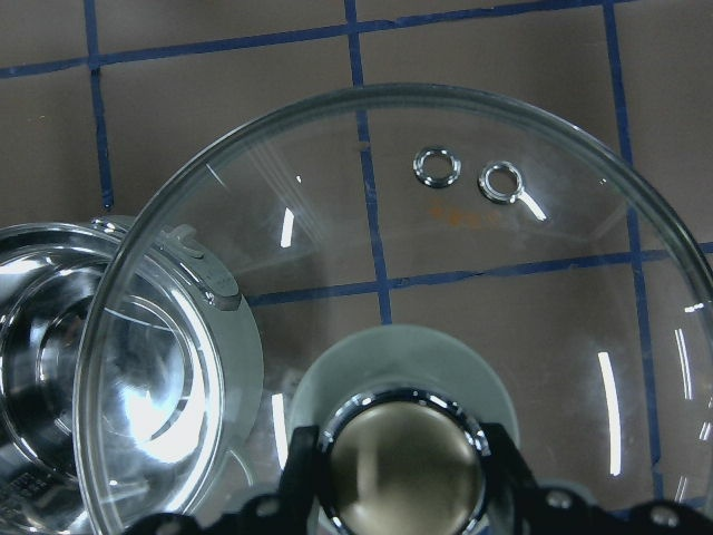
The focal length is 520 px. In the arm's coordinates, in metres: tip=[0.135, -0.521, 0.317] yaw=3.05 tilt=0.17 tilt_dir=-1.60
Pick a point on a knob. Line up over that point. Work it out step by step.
Knob: pixel (403, 468)
Going straight down, the gripper lands at: (396, 454)
Offset right in the picture: about 0.001 m
Offset up in the picture: about 0.004 m
Picture right, in the arm's axes = (cos(yaw), sin(yaw)) = (cos(3.05), sin(3.05)) = (-0.996, 0.091)
Picture up, in the arm's axes = (-sin(yaw), cos(yaw)) = (-0.091, -0.996)
Move = offset right * picture right + offset up * picture up = 0.001 * (-0.996, 0.091) + 0.004 * (-0.091, -0.996) = (-0.001, -0.004) m
New position = tip + move = (0.135, -0.521) + (-0.001, -0.004) = (0.134, -0.525) m
Length of the move = sqrt((-0.001)^2 + (-0.004)^2) = 0.004 m
Already lined up (within 0.02 m)? 0.004 < 0.02, so yes
